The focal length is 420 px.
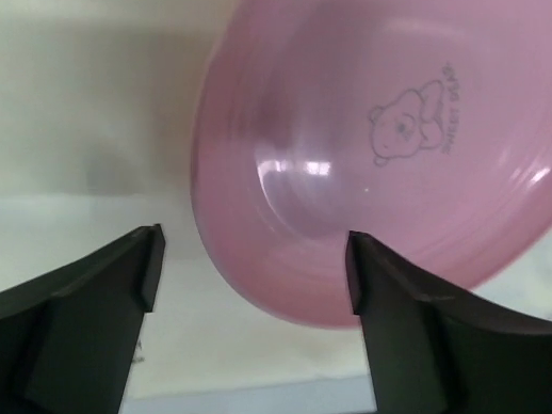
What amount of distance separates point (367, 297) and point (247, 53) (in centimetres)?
9.0

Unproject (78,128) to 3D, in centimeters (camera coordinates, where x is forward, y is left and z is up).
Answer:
(14.3, 6.9, 2.7)

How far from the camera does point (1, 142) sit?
0.453 ft

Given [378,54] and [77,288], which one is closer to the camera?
[77,288]

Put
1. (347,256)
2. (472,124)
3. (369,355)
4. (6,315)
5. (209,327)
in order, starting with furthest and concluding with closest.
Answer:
(209,327)
(472,124)
(347,256)
(369,355)
(6,315)

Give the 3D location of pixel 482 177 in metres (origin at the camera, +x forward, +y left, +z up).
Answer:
(0.212, -0.104, 0.015)

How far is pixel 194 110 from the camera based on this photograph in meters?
0.151

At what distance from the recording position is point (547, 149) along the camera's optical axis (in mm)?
210

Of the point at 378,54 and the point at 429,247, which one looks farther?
the point at 429,247

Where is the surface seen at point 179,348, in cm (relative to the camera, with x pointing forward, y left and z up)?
(21.6, 5.0, -7.2)

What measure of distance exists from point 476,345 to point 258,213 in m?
0.127

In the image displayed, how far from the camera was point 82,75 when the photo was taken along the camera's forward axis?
0.134 meters

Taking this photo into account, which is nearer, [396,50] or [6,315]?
[6,315]

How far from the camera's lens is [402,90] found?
171mm

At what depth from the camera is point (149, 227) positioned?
15.4cm

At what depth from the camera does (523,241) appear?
0.232m

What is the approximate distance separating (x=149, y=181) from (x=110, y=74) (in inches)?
1.70

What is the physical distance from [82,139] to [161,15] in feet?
0.168

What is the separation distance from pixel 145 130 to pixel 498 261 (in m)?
0.199

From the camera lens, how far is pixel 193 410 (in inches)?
10.32

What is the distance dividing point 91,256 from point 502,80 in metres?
0.180

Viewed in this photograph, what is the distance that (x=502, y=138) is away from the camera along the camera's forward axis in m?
0.202

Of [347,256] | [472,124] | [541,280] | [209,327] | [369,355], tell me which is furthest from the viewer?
[541,280]
